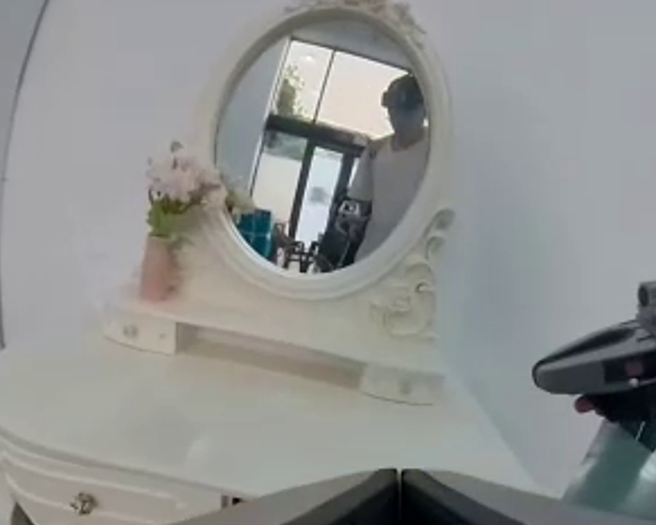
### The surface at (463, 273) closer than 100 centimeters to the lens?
Yes

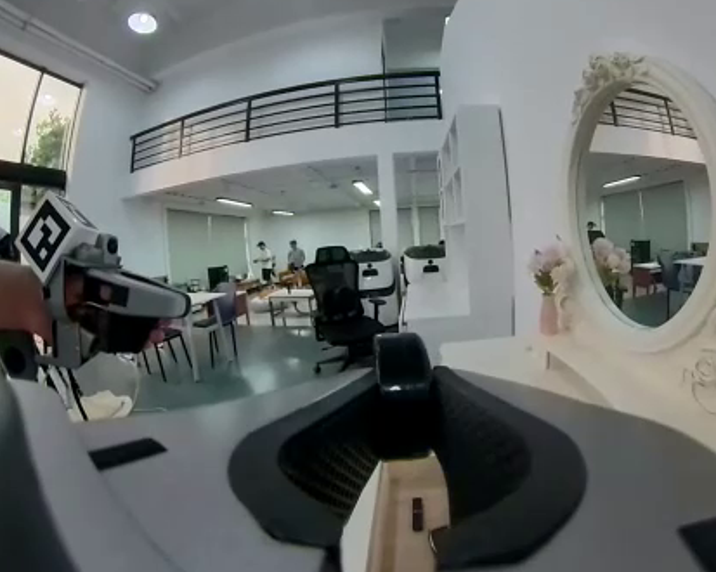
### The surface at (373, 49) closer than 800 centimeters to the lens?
Yes

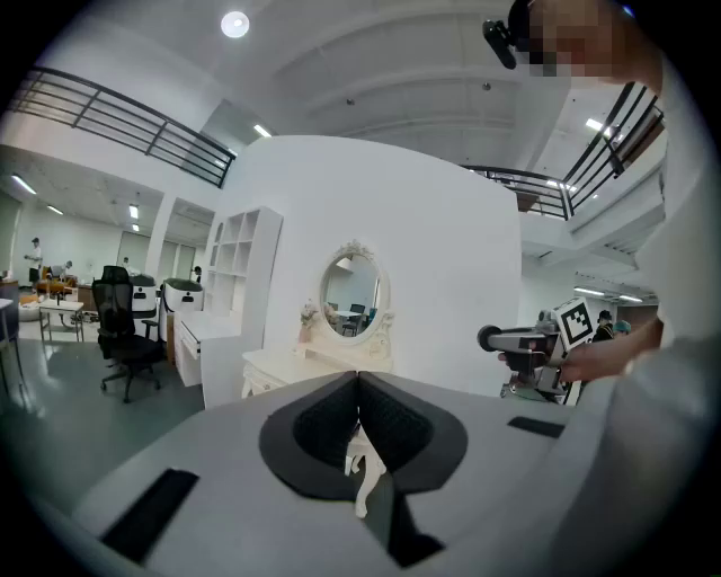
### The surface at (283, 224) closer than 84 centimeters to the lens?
No

